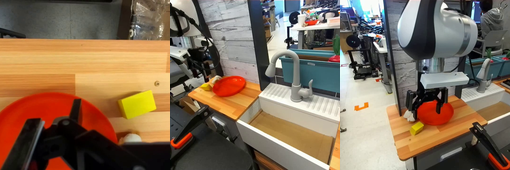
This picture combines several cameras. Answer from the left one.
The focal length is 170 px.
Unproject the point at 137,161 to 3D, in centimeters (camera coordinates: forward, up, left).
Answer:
(7.1, -3.2, -2.2)

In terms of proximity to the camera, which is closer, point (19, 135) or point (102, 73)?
point (19, 135)

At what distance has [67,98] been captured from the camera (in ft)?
0.784

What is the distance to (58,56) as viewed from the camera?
0.794ft

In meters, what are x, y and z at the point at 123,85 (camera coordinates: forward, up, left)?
(0.253, 0.000, -0.057)

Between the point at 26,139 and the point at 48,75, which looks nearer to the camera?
the point at 26,139

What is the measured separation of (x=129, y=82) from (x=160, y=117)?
0.077 metres

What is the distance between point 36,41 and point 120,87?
0.435 ft

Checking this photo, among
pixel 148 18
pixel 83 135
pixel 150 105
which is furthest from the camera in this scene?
pixel 148 18

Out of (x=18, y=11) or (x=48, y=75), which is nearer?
(x=48, y=75)

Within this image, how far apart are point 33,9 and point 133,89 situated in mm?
659

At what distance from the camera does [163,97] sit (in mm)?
258

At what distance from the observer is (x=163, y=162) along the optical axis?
0.080 metres

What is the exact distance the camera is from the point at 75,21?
0.767 metres

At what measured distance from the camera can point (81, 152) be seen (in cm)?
9.4

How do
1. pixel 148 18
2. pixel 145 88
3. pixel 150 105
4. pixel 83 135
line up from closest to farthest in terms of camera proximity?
pixel 83 135 < pixel 150 105 < pixel 145 88 < pixel 148 18

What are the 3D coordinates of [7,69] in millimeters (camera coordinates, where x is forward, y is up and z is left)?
(242, 21, 103)

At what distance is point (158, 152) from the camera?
0.086 metres

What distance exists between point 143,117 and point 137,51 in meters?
0.102

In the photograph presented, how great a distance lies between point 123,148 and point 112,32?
0.757 metres

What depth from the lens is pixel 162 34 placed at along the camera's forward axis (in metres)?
0.767

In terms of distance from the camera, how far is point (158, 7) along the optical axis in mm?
743

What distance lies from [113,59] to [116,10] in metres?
0.605
